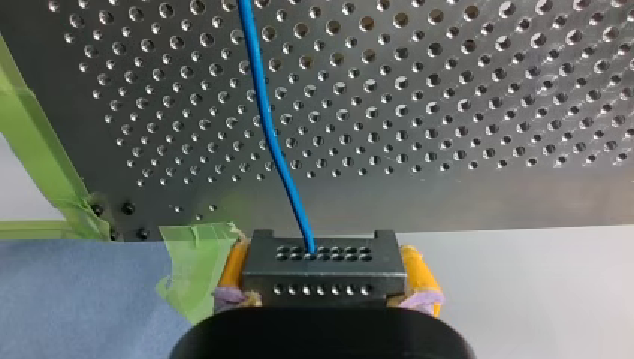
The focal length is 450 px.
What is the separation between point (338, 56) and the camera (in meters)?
0.29

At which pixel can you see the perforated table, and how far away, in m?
[464, 135], 0.314 m

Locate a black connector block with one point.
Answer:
[322, 268]

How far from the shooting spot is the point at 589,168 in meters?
0.32

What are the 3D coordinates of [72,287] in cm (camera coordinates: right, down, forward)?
(-29.7, 11.5, 54.6)

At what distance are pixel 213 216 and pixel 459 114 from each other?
0.21 meters

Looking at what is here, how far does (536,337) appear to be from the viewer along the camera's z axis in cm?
51.5

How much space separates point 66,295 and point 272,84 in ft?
1.37

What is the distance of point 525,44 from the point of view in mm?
270

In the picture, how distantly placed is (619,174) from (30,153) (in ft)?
1.46

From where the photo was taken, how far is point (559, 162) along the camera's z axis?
1.058 feet

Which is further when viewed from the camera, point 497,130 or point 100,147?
point 100,147

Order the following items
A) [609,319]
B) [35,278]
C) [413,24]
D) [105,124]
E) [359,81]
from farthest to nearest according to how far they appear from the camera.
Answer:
[35,278], [609,319], [105,124], [359,81], [413,24]

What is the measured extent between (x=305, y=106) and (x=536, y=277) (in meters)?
0.28

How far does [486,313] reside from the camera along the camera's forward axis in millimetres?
488

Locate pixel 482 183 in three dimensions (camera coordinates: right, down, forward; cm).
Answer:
(12.3, -0.7, 33.9)

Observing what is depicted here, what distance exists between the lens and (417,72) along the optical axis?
0.940ft

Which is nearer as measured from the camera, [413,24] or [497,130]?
[413,24]

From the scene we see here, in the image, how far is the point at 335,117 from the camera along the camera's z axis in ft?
1.02

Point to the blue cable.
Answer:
(277, 157)
